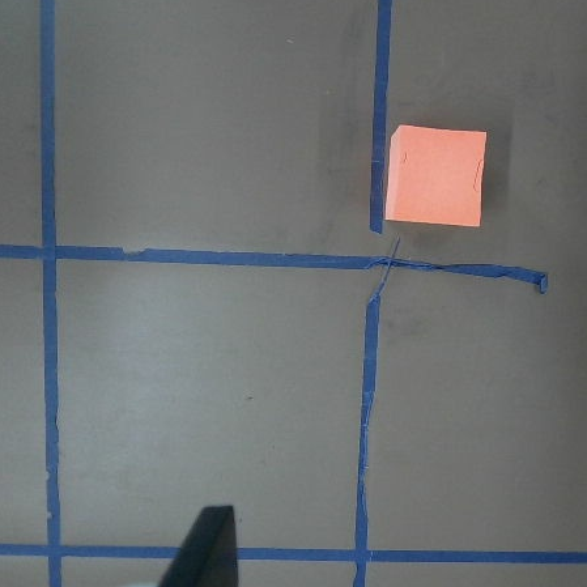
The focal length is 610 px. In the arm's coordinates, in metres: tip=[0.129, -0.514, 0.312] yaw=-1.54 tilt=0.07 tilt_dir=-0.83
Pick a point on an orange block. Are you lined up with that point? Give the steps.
Orange block: pixel (434, 187)
Going straight down, the gripper lands at: (368, 349)
Gap right in the picture ≈ 0.044 m
Gap up in the picture ≈ 0.117 m
Picture right, in the arm's axes = (cos(yaw), sin(yaw)) = (cos(-1.54), sin(-1.54)) = (0.031, -1.000)
Picture up, in the arm's axes = (-sin(yaw), cos(yaw)) = (1.000, 0.031)
Move = gap right × picture right + gap up × picture up = 0.044 × (0.031, -1.000) + 0.117 × (1.000, 0.031) = (0.118, -0.040) m
New position = tip + move = (0.129, -0.514) + (0.118, -0.040) = (0.247, -0.554) m
Distance to move = √(0.118² + (-0.040)²) = 0.125 m
Lined up (within 0.02 m)? 0.125 ≥ 0.02, so no
